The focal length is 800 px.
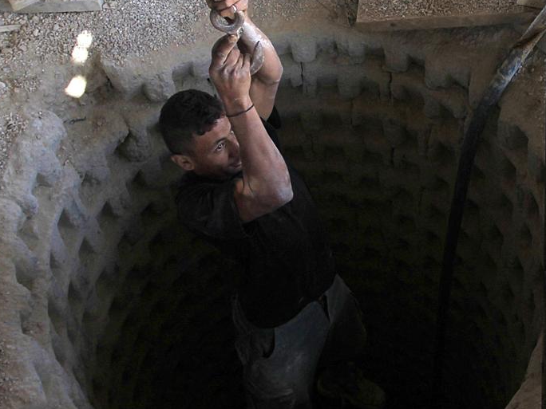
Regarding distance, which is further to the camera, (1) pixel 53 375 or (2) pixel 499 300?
(2) pixel 499 300

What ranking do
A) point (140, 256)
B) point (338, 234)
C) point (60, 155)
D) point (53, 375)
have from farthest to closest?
point (338, 234) → point (140, 256) → point (60, 155) → point (53, 375)

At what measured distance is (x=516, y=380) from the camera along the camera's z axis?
3636 millimetres

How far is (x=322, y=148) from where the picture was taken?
438 centimetres

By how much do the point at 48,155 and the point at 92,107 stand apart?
16.1 inches

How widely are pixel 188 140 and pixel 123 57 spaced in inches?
38.1

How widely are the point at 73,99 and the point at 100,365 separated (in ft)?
4.14

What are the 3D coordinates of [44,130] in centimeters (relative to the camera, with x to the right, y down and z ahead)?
(-98, -32, 336)

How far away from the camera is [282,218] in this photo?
9.57 ft

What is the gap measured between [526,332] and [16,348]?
2.04m

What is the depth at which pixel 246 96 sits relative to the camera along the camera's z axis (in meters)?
2.39

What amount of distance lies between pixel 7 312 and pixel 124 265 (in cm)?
129

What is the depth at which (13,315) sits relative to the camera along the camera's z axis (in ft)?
9.03

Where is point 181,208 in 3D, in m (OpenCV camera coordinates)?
(-0.33, 0.01, 2.85)

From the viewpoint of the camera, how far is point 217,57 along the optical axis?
2.36 metres

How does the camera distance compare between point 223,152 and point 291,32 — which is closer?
point 223,152

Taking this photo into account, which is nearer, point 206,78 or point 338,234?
point 206,78

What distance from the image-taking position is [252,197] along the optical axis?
2.65m

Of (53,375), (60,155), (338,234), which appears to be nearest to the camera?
(53,375)

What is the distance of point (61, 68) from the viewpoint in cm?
353

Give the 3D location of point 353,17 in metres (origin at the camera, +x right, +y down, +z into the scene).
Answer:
(0.37, -0.86, 3.70)

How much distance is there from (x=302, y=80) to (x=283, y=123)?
33 centimetres

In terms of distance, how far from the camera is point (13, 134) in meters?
3.28
